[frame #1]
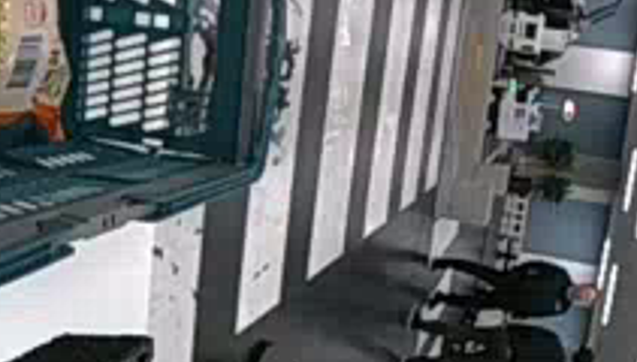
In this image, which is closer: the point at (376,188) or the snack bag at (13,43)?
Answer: The snack bag at (13,43).
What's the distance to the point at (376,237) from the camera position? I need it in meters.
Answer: 4.6 metres.
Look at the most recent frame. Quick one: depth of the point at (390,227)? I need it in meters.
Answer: 4.9 metres.
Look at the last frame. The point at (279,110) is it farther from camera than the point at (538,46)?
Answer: No.
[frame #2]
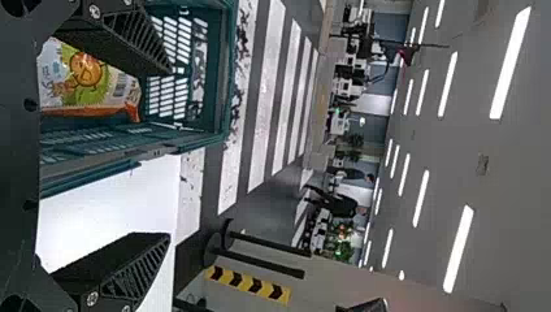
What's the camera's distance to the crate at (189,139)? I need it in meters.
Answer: 0.4 metres.
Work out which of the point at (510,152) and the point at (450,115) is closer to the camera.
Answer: The point at (510,152).
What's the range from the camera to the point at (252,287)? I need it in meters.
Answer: 2.5 metres.
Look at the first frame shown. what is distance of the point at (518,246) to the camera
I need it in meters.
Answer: 14.1 metres.
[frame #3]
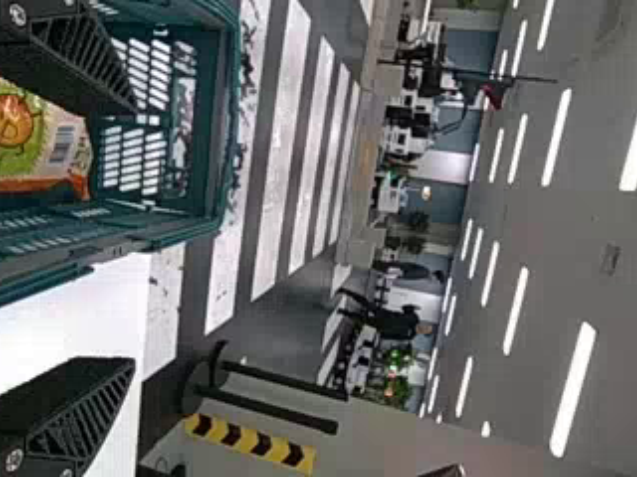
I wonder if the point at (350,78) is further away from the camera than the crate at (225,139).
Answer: Yes.
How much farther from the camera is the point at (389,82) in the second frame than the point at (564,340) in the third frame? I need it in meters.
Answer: 8.7 metres.
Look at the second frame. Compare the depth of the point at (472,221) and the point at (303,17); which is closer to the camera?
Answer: The point at (472,221).
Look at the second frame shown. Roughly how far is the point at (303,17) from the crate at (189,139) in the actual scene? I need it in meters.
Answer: 4.5 metres.
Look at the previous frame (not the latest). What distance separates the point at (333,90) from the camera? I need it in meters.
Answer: 9.0 metres.
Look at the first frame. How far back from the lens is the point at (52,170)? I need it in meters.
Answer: 0.4 metres.
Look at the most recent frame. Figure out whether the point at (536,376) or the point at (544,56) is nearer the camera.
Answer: The point at (536,376).
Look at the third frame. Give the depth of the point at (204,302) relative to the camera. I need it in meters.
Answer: 2.5 metres.
